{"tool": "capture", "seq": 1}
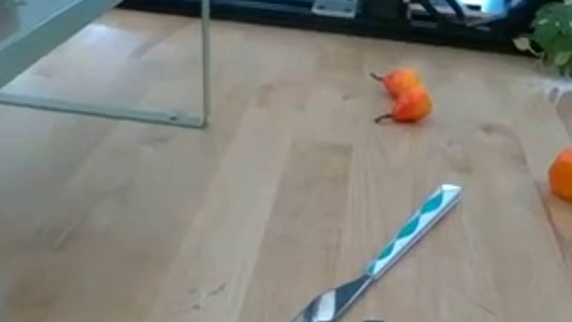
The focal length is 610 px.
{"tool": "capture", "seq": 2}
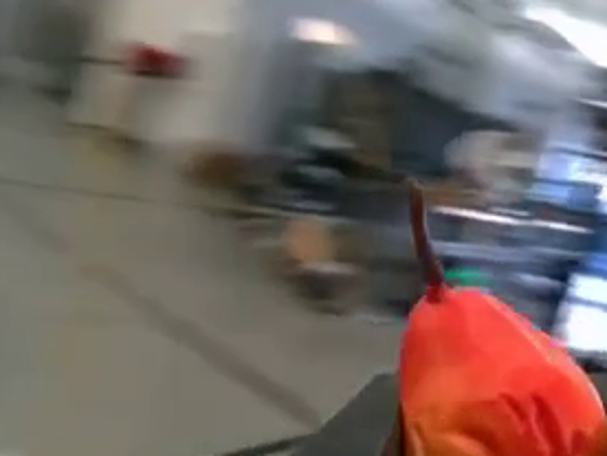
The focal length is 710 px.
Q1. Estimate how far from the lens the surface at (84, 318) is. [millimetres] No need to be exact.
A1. Roughly 3481 millimeters from the viewpoint.

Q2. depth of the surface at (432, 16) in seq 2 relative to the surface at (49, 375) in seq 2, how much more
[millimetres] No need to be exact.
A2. It's 1611 millimeters farther away.

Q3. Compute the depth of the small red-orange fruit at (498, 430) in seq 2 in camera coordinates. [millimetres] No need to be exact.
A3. Estimated at 78 millimeters.

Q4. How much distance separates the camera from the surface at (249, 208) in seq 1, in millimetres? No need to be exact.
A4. I'd estimate 400 millimeters.

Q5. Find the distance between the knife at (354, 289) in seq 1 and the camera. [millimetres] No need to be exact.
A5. Estimated at 331 millimeters.

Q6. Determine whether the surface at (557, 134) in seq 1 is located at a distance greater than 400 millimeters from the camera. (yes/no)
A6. Yes

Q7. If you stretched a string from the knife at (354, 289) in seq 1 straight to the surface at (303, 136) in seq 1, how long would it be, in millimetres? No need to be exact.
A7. Best guess: 191 millimeters.

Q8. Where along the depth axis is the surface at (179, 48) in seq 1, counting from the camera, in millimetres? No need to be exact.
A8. Looks like 660 millimeters.

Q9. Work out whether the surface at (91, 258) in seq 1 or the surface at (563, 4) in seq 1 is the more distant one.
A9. Looks like the surface at (563, 4) in seq 1.

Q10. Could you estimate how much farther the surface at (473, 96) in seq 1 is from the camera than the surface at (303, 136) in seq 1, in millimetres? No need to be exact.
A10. By about 98 millimeters.

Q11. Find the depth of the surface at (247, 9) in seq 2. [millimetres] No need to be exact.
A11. About 5040 millimeters.

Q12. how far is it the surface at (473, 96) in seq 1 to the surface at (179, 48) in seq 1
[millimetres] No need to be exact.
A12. Roughly 304 millimeters in a straight line.

